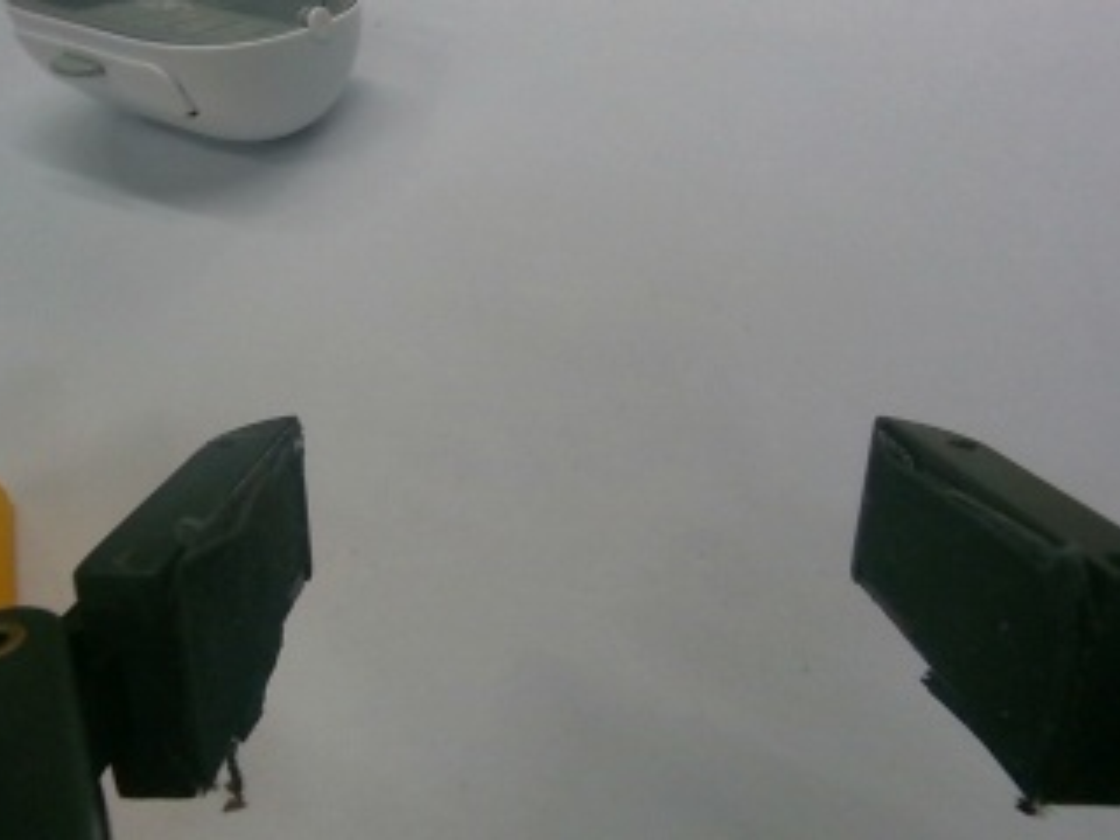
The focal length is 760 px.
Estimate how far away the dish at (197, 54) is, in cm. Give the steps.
Real size ≈ 10.5 cm
Opposite edges: (50, 70), (348, 70)
Size in pixels = 348 − 50 = 298 px
Distance = focal length × real size / size in pixels = 760 × 10.5 / 298 = 26.8 cm
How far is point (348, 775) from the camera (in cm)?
15.5
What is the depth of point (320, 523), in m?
0.191
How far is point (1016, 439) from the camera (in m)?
0.188
